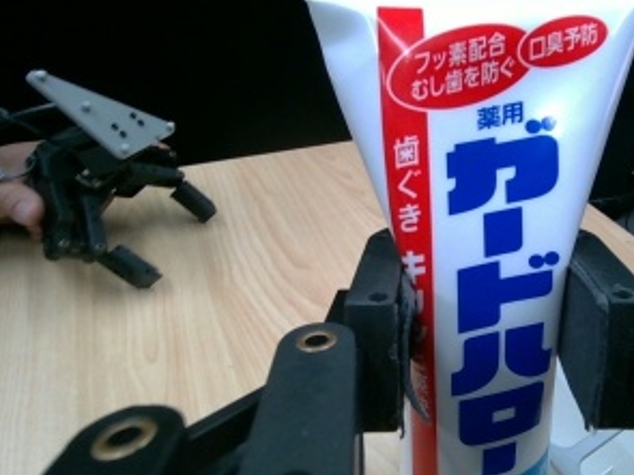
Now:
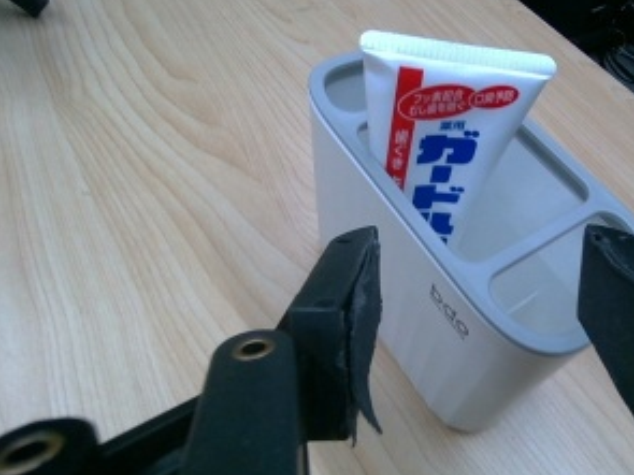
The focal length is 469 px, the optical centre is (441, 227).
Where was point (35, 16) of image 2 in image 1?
[203, 222]
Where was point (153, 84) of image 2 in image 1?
[281, 273]
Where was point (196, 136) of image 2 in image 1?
[313, 317]
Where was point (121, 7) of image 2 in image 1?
[258, 211]
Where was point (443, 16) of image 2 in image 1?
hidden
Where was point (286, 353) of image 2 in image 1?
on the gripper
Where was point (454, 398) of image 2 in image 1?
out of view
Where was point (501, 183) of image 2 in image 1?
hidden
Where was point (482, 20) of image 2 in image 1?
hidden
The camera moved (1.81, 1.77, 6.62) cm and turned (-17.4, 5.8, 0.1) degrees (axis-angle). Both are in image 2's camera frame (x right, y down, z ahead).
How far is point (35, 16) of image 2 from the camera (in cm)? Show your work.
Same point in image 1: (203, 222)
Lens distortion: small
With the camera's turn undone = (203, 222) rotated by (17.4, -5.8, -0.1) degrees = (124, 70)
Disparity in x = 124 - 35 = 89 px
Pixels from centre = 124 - 441 = -317 px
Depth = (focal length * move right - pixels from centre * move ahead) / disparity = (469 * 1.81 - (-317) * 6.62) / 89 = (848.89 - (-2098.54)) / 89 = 2947.43 / 89 = 33.1 cm
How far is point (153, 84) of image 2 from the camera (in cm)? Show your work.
Same point in image 1: (281, 273)
Lens distortion: small
With the camera's turn undone = (281, 273) rotated by (17.4, -5.8, -0.1) degrees = (222, 128)
Disparity in x = 222 - 153 = 69 px
Pixels from centre = 222 - 441 = -219 px
Depth = (focal length * move right - pixels from centre * move ahead) / disparity = (469 * 1.81 - (-219) * 6.62) / 69 = (848.89 - (-1449.78)) / 69 = 2298.67 / 69 = 33.3 cm
